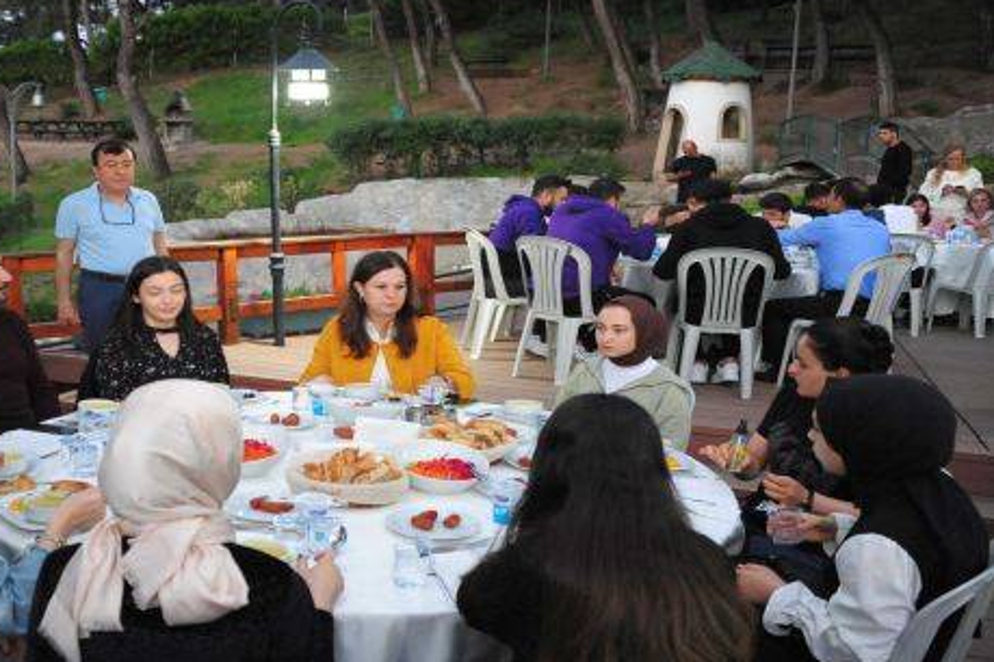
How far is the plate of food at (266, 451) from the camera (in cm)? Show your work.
Endpoints: (263, 424), (263, 477)
Actual size ≈ 14.8 cm
Apparent size = 477 - 424 = 53 px
Focal length ≈ 1020 px
Distance from the camera = focal length · actual size / apparent size = 1020 · 14.8 / 53 = 284.8 cm
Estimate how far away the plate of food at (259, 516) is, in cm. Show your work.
Endpoints: (226, 510), (297, 510)
Actual size ≈ 17.0 cm
Apparent size = 297 - 226 = 71 px
Distance from the camera = focal length · actual size / apparent size = 1020 · 17.0 / 71 = 244.2 cm
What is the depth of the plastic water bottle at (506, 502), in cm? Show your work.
Endpoints: (510, 477), (500, 526)
Actual size ≈ 12.2 cm
Apparent size = √((510 - 500)² + (526 - 477)²) = 50 px
Distance from the camera = focal length · actual size / apparent size = 1020 · 12.2 / 50 = 248.9 cm
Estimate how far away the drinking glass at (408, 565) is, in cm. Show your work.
Endpoints: (409, 543), (409, 588)
Actual size ≈ 9.6 cm
Apparent size = 588 - 543 = 45 px
Distance from the camera = focal length · actual size / apparent size = 1020 · 9.6 / 45 = 217.6 cm
